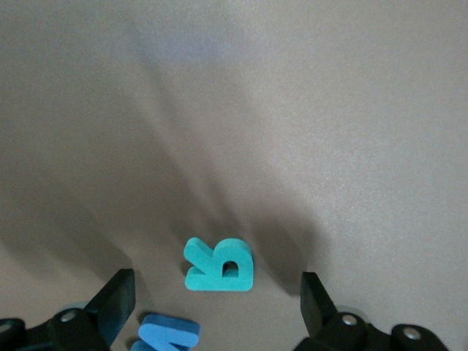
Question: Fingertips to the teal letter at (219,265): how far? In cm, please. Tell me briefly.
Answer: Looks like 3.2 centimetres.

